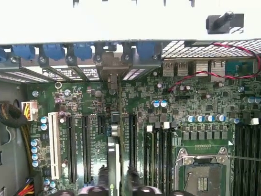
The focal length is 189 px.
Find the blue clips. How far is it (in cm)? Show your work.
Position in the image: (54, 51)
Edge pixels: (44, 52), (64, 51)
Size in pixels = sqrt((64 - 44)^2 + (52 - 51)^2) = 20 px
True size ≈ 1.3 cm
Depth = focal length * true size / size in pixels = 189 * 1.3 / 20 = 12.3 cm
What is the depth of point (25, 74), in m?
0.168
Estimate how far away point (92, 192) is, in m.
0.104
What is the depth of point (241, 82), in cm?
24.6
